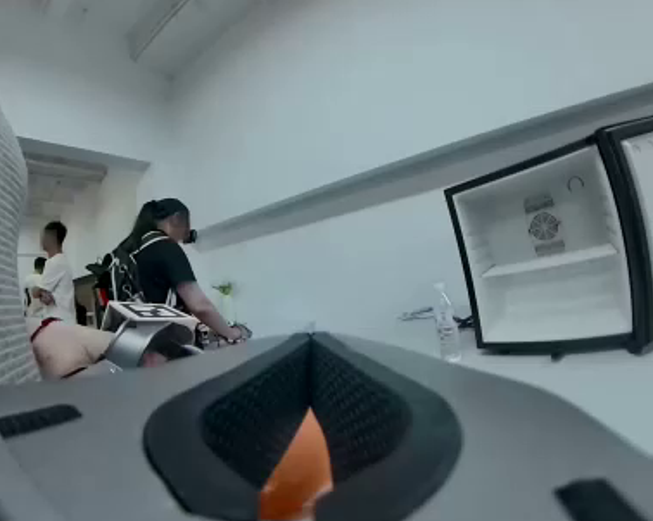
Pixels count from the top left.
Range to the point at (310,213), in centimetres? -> 155.8 cm
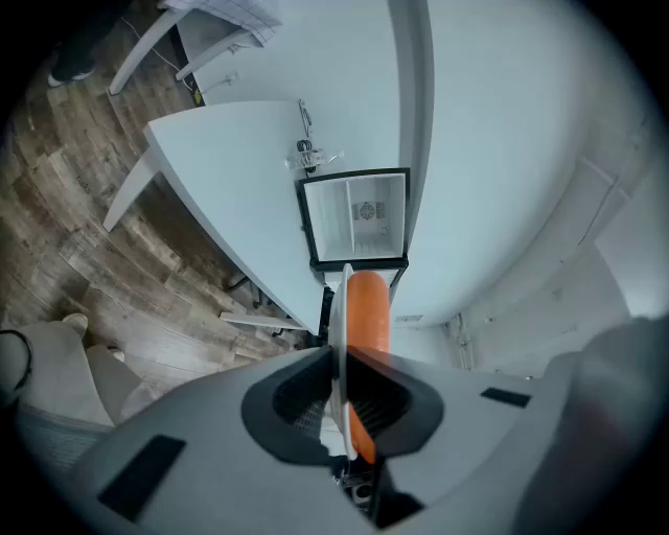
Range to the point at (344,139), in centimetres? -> 87.8 cm
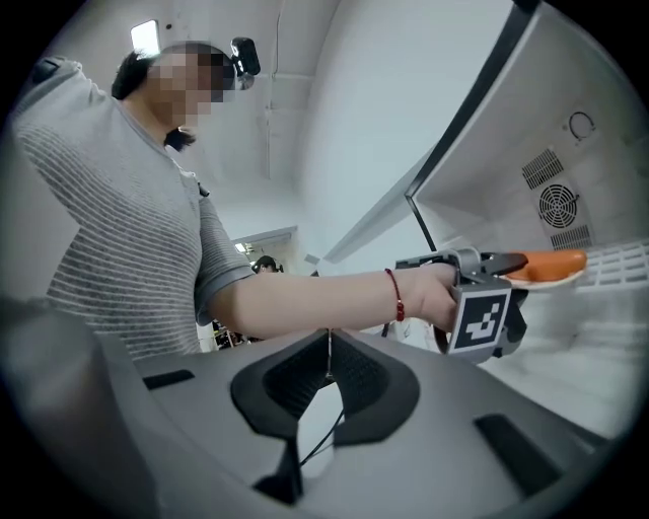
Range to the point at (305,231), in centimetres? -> 265.5 cm
